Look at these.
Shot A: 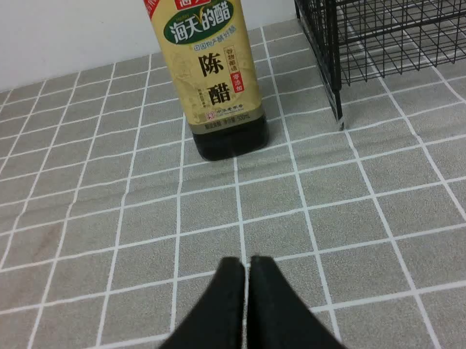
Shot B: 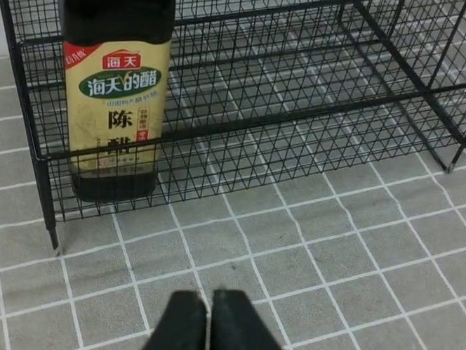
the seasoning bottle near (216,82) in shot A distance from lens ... 0.336 metres.
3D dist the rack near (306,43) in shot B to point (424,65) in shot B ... 0.124 metres.
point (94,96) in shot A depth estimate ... 0.516 metres.
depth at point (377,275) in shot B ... 0.508 metres.
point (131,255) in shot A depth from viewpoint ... 0.317 metres.
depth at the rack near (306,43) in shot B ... 0.676 metres.
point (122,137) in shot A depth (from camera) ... 0.436 metres.
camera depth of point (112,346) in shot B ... 0.436 metres.
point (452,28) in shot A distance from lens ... 0.449 metres.
